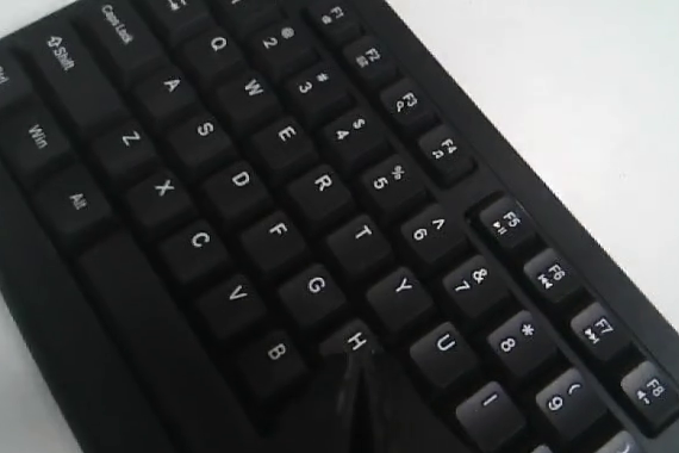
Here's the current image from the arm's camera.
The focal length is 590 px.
vertical aim offset for the keyboard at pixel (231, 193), gripper frame: 3.4 centimeters up.
the keyboard left/right of gripper: Left.
end effector to the keyboard axial: 6.1 centimeters.
